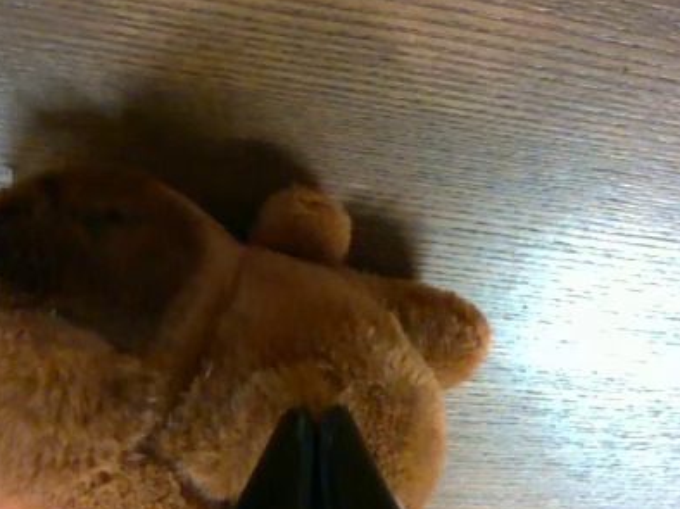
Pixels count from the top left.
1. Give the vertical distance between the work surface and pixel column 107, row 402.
5.4 cm
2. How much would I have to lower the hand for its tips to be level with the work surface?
6.1 cm
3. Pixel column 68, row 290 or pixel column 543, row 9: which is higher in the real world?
pixel column 68, row 290
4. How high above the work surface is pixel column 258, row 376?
5.1 cm
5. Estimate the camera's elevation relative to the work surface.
13.1 cm
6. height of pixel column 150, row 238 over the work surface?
3.3 cm
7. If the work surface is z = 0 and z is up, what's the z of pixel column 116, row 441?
5.7 cm
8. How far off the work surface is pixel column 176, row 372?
4.9 cm
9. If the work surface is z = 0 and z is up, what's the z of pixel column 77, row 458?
5.9 cm
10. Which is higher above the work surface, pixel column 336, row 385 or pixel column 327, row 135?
pixel column 336, row 385
